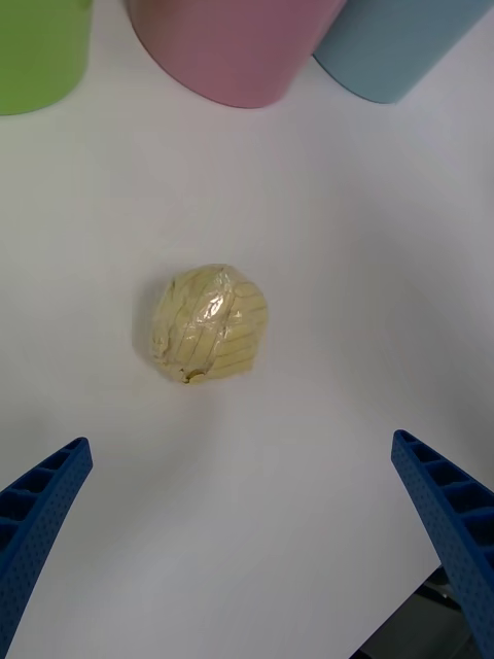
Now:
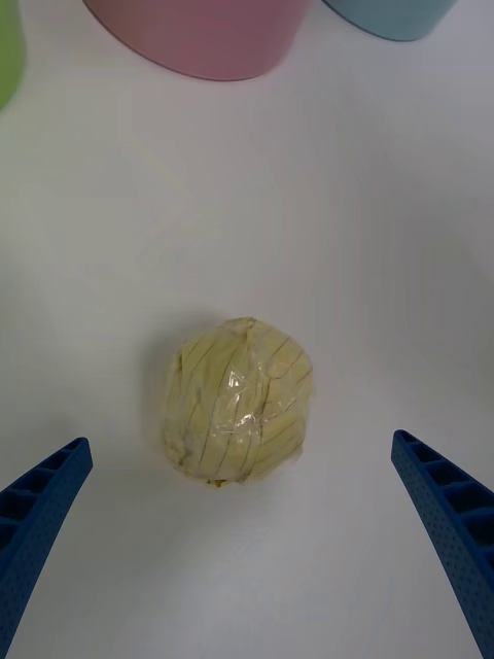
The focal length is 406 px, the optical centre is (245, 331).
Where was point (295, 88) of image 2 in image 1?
[287, 122]
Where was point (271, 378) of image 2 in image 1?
[236, 295]
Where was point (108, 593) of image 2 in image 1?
[93, 450]
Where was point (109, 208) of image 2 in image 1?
[134, 181]
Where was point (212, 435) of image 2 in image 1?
[190, 326]
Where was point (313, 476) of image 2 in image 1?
[261, 402]
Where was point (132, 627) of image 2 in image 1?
[107, 479]
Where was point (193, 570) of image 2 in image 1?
[159, 450]
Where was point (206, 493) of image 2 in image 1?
[177, 396]
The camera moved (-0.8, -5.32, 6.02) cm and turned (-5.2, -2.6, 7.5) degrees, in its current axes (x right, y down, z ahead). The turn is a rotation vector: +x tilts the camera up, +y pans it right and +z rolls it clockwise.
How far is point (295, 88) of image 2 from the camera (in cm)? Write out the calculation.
Match in image 1: (287, 122)
Lens distortion: small
Corrected for the turn = (287, 122) rotated by (5.2, 2.6, -7.5) degrees = (277, 67)
Parallax in y = 67 - 88 = -21 px
Pixels from centre = 67 - 331 = -264 px
Depth = (focal length * move down - pixels from centre * move ahead) / parallax = (406 * (-5.32) - (-264) * 6.02) / (-21) = (-2159.92 - (-1589.28)) / (-21) = -570.64 / (-21) = 27.2 cm
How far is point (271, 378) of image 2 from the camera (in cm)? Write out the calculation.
Match in image 1: (236, 295)
Lens distortion: small
Corrected for the turn = (236, 295) rotated by (5.2, 2.6, -7.5) degrees = (247, 258)
Parallax in y = 258 - 378 = -120 px
Pixels from centre = 258 - 331 = -73 px
Depth = (focal length * move down - pixels from centre * move ahead) / parallax = (406 * (-5.32) - (-73) * 6.02) / (-120) = (-2159.92 - (-439.46)) / (-120) = -1720.46 / (-120) = 14.3 cm
